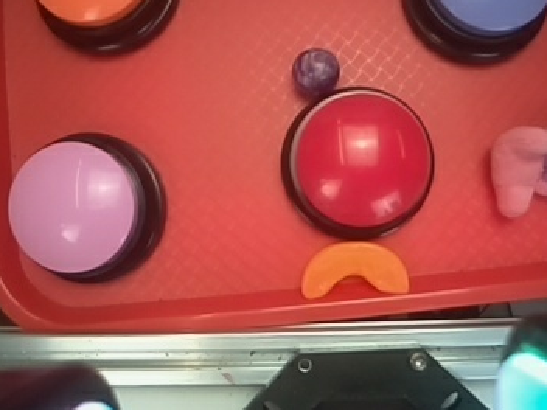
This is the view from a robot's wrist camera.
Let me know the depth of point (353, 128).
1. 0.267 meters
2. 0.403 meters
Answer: 1
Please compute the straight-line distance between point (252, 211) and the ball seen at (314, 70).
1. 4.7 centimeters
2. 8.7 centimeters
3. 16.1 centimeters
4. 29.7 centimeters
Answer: 2
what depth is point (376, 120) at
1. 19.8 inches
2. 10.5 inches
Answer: 2
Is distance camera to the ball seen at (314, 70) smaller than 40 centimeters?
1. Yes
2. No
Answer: 1
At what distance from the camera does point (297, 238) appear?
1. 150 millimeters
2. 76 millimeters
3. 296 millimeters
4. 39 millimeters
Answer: 3
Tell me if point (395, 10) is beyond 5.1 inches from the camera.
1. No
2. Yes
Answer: 2
